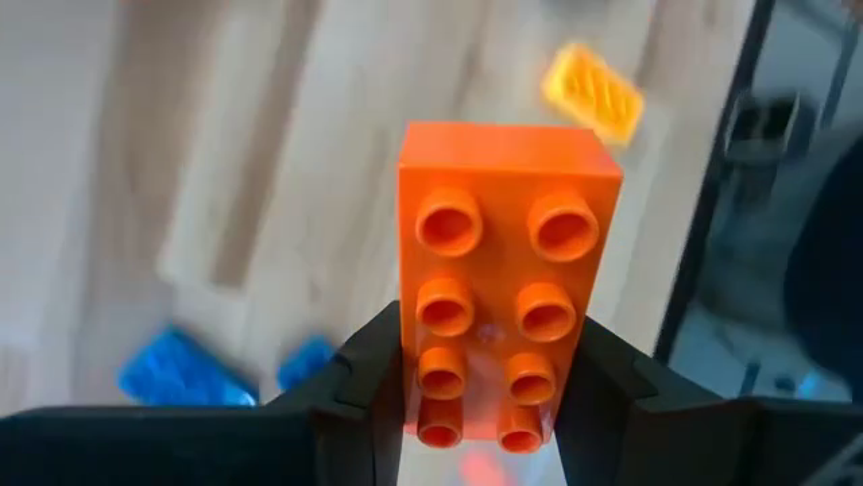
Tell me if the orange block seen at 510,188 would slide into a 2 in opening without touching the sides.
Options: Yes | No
Yes
